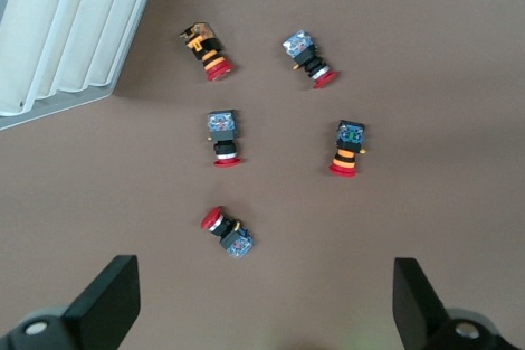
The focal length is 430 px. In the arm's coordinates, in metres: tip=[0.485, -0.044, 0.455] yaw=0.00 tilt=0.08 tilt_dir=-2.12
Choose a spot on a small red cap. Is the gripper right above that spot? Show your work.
Small red cap: at (327, 77)
Spot straight below the gripper: (299, 111)
Error right in the image ≈ 0.041 m
Error up in the image ≈ 0.049 m
Image right, in the arm's axes = (cos(yaw), sin(yaw)) = (cos(0.00), sin(0.00)) = (1.000, 0.000)
Image up, in the arm's axes = (-sin(yaw), cos(yaw)) = (0.000, 1.000)
Move = error right × image right + error up × image up = 0.041 × (1.000, 0.000) + 0.049 × (0.000, 1.000) = (0.041, 0.049) m
Target = tip + move = (0.485, -0.044) + (0.041, 0.049) = (0.526, 0.005) m
Length of the move = √(0.041² + 0.049²) = 0.064 m
Lined up (within 0.02 m)? 0.064 ≥ 0.02, so no
